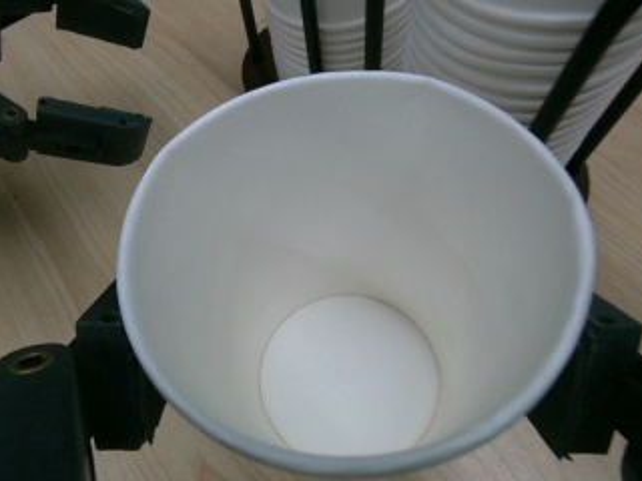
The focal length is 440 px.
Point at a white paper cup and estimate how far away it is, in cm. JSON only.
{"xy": [356, 257], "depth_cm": 11.7}
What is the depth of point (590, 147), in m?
0.177
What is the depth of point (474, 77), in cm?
12.8
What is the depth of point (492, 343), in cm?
8.1
